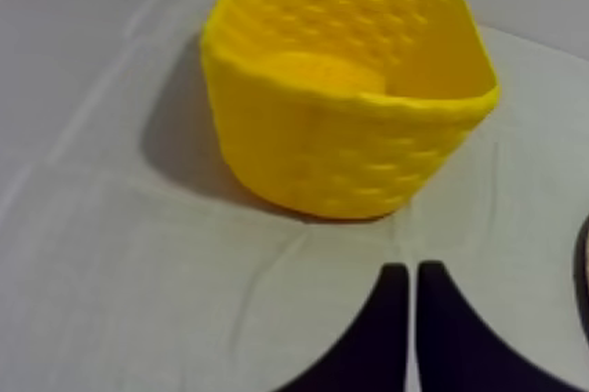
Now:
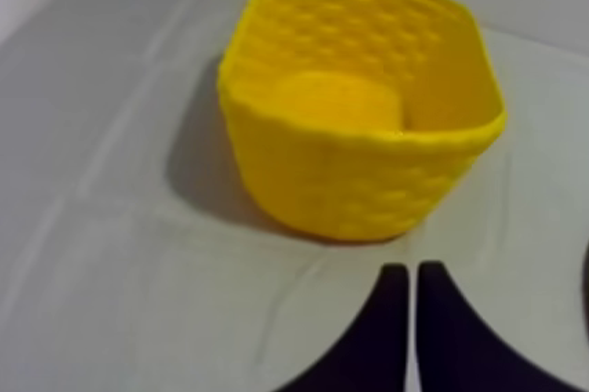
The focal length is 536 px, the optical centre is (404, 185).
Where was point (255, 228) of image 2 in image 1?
[233, 204]
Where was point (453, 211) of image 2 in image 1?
[440, 195]
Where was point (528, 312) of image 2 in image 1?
[520, 299]
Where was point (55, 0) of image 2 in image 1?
out of view
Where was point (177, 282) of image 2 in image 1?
[148, 256]
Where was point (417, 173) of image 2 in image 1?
[408, 142]
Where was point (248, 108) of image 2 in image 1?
[233, 65]
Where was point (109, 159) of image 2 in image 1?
[83, 130]
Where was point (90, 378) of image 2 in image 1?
[50, 355]
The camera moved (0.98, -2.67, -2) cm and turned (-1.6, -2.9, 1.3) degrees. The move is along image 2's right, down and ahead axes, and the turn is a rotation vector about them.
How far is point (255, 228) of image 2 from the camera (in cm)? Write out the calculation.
In image 1: (233, 204)
Lens distortion: too large to triangulate
Estimated depth ≈ 39.1 cm
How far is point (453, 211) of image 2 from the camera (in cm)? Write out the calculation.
In image 1: (440, 195)
Lens distortion: small
With the camera's turn undone = (440, 195) rotated by (1.6, 2.9, -1.3) degrees = (467, 179)
Disparity in y = 179 − 211 = -32 px
Pixels from centre = 179 − 185 = -6 px
Depth = (focal length × move down − pixels from centre × move ahead) / disparity = (536 × (-2.67) − (-6) × (-2)) / (-32) = (-1431.12 − 12) / (-32) = -1443.12 / (-32) = 45.1 cm
